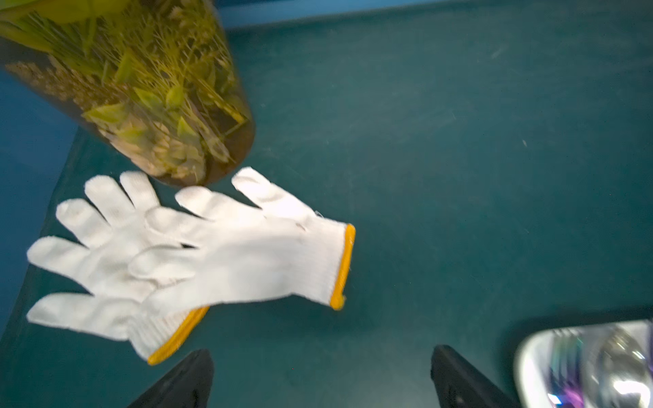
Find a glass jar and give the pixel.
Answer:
(148, 99)

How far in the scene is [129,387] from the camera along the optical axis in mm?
193

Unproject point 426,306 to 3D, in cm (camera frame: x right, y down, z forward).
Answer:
(9.0, 7.7, 20.1)

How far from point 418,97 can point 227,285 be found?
0.955 feet

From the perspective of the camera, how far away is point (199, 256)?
8.73 inches

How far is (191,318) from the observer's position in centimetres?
20.2

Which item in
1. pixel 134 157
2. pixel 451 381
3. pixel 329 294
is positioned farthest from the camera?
pixel 134 157

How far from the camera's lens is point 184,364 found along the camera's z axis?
3.15 inches

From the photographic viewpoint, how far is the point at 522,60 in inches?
11.50

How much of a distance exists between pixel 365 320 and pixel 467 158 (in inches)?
7.61

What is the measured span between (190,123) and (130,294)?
16.2 cm

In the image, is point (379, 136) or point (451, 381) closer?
point (451, 381)

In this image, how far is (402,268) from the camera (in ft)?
0.699

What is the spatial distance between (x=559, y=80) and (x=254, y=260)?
407 mm

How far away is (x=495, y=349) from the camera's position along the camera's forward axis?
0.612 ft

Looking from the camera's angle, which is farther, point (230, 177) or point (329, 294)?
point (230, 177)

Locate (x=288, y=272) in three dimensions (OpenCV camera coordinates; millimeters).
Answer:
(-32, 50, 206)

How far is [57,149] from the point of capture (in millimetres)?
285
